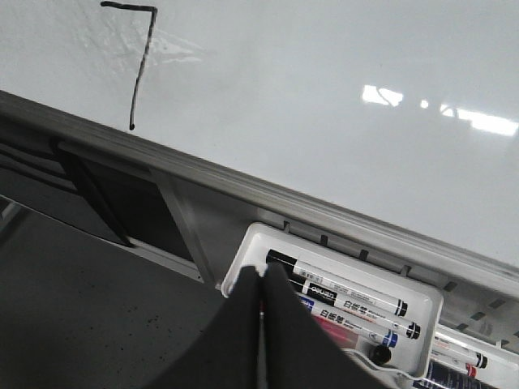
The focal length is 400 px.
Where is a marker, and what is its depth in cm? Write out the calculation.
Location: (392, 304)
Edge pixels: (267, 256), (406, 310)
Size in pixels = √((406 − 267)² + (310 − 256)²) = 149 px
Real size ≈ 14.2 cm
Depth = focal length × real size ÷ size in pixels = 400 × 14.2 ÷ 149 = 38.1 cm
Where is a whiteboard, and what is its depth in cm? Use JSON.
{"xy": [375, 109], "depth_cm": 23.9}
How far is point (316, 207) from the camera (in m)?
0.27
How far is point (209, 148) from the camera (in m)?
0.29
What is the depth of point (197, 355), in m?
0.07
